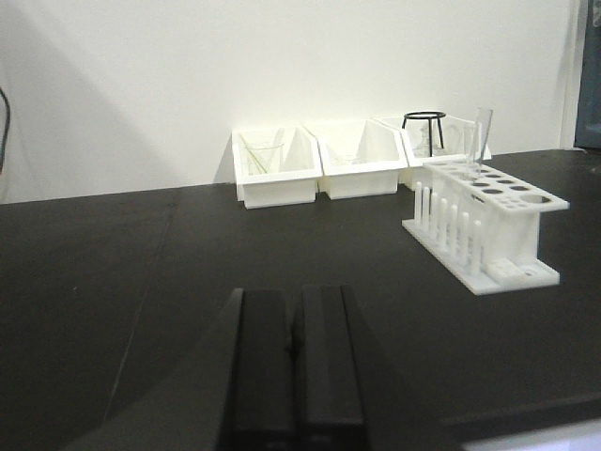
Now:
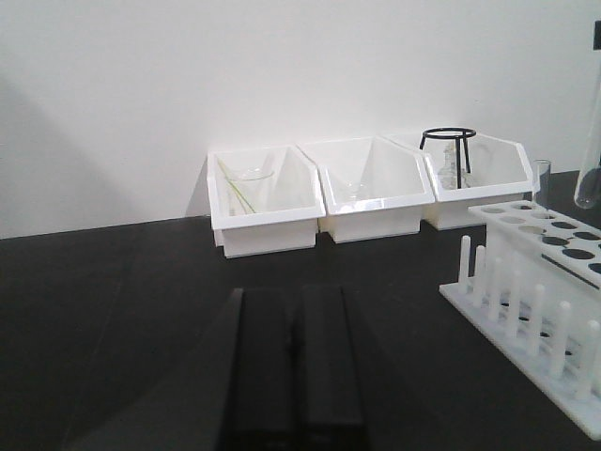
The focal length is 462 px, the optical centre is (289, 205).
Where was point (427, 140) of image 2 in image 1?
[408, 121]
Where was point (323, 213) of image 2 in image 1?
[320, 174]
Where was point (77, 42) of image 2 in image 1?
[133, 43]
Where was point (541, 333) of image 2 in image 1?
[458, 240]
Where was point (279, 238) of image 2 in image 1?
[287, 193]
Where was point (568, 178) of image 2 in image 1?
[531, 155]
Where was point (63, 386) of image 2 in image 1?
[138, 274]
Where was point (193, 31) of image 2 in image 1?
[222, 34]
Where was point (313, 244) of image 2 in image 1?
[313, 200]
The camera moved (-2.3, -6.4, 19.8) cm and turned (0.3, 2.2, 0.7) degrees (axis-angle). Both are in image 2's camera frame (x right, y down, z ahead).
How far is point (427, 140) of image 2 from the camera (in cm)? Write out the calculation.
Match in image 1: (408, 121)
Lens distortion: small
Without the rotation = (408, 121) rotated by (-0.3, -2.2, -0.7) degrees = (388, 123)
Disparity in x = 388 - 427 = -39 px
Pixels from centre = 388 - 289 = 99 px
Depth = (focal length × move right - pixels from centre × move ahead) / disparity = (462 × (-2.3) - 99 × 19.8) / (-39) = (-1062.6 - 1960.2) / (-39) = -3022.8 / (-39) = 77.5 cm
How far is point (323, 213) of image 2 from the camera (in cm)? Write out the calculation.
Match in image 1: (320, 174)
Lens distortion: small
Without the rotation = (320, 174) rotated by (-0.3, -2.2, -0.7) degrees = (302, 176)
Disparity in y = 176 - 213 = -37 px
Pixels from centre = 176 - 205 = -29 px
Depth = (focal length × move down - pixels from centre × move ahead) / disparity = (462 × (-6.4) - (-29) × 19.8) / (-37) = (-2956.8 - (-574.2)) / (-37) = -2382.6 / (-37) = 64.4 cm
